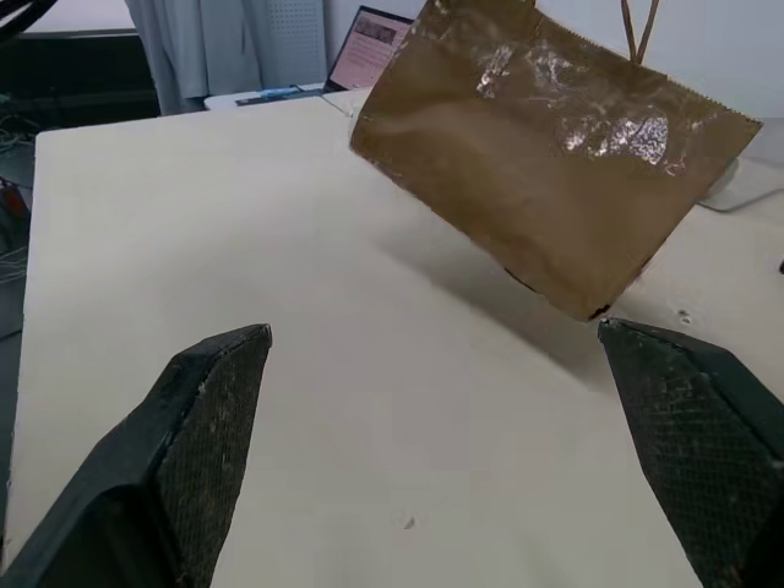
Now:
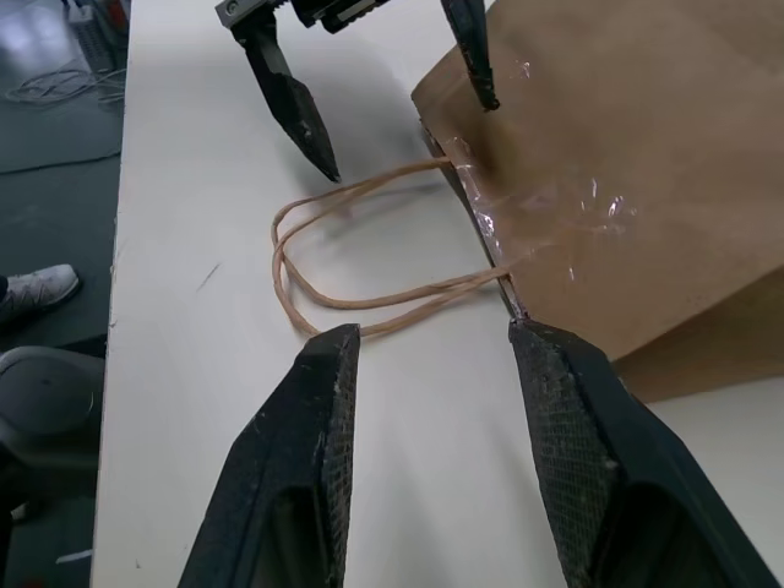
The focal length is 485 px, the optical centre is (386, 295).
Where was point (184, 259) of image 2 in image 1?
hidden
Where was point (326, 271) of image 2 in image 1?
hidden
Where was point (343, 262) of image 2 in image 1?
hidden
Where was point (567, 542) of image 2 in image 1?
on the gripper
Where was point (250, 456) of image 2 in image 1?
on the gripper
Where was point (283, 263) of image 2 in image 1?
hidden
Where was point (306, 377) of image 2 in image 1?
on the gripper
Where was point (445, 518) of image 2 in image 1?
out of view
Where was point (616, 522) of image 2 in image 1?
on the gripper
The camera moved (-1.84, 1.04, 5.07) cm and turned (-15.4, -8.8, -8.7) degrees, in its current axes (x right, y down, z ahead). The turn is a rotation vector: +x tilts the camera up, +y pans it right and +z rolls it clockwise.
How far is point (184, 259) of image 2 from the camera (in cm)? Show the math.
Same point in image 1: hidden, so can't triangulate
Estimated depth ~ 21.4 cm
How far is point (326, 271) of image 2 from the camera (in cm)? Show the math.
Same point in image 1: hidden, so can't triangulate
Estimated depth ~ 20.9 cm
